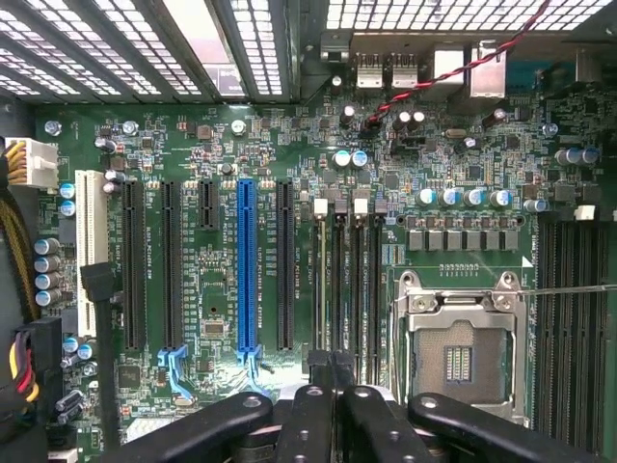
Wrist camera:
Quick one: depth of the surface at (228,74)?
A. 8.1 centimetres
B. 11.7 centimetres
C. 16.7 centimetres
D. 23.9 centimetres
C
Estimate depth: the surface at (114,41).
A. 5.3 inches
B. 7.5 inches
A
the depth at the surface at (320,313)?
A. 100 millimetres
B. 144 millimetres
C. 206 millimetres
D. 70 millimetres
C
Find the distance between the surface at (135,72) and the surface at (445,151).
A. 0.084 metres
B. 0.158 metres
B
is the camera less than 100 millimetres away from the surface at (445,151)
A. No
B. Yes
A
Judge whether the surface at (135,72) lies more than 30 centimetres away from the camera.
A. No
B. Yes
A
